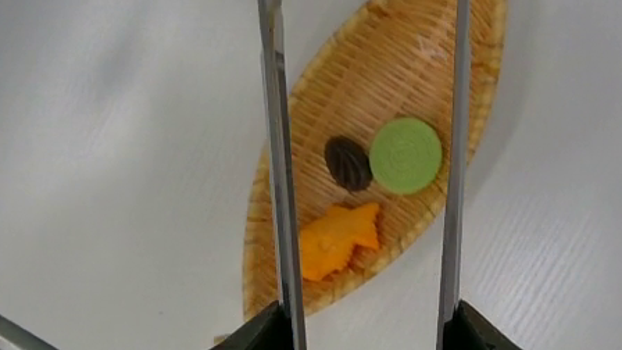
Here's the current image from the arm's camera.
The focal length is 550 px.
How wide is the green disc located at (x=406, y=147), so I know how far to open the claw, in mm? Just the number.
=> 43
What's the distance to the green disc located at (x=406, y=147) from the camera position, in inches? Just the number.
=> 12.4
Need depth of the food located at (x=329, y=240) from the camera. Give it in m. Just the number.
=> 0.319
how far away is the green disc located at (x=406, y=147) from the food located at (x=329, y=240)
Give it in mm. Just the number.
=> 70
